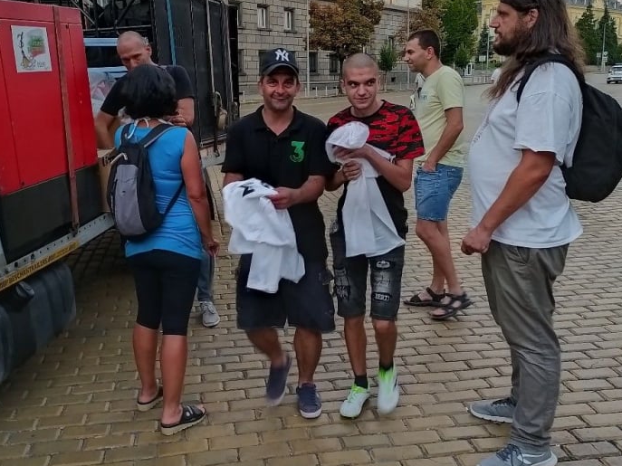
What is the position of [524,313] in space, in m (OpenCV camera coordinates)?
(0.92, 0.35, 2.87)

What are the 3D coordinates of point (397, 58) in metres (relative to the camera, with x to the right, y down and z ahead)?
(6.43, -13.12, 49.03)

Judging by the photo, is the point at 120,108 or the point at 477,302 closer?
the point at 120,108

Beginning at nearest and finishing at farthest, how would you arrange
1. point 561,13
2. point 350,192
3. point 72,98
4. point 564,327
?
point 561,13 < point 350,192 < point 72,98 < point 564,327

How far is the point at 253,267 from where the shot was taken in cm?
319

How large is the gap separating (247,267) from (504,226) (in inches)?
48.9

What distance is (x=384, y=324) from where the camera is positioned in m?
3.37

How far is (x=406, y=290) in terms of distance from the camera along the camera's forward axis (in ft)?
18.4

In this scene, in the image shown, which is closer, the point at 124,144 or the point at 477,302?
the point at 124,144

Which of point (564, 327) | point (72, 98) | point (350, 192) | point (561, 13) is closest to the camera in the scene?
point (561, 13)

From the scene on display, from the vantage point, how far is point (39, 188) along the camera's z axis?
3.61 m

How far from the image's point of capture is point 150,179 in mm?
3078

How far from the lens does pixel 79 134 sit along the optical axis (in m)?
4.04

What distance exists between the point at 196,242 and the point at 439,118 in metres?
2.24

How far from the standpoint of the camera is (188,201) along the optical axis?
125 inches

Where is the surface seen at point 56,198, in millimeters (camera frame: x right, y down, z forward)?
(-1518, -205, 3828)

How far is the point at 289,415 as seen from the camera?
11.7 feet

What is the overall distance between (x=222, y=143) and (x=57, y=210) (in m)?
3.99

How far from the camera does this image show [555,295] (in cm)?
545

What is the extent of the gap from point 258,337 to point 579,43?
206 cm

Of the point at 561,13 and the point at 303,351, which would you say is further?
the point at 303,351

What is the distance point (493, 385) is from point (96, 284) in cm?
366

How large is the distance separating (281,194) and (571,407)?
200cm
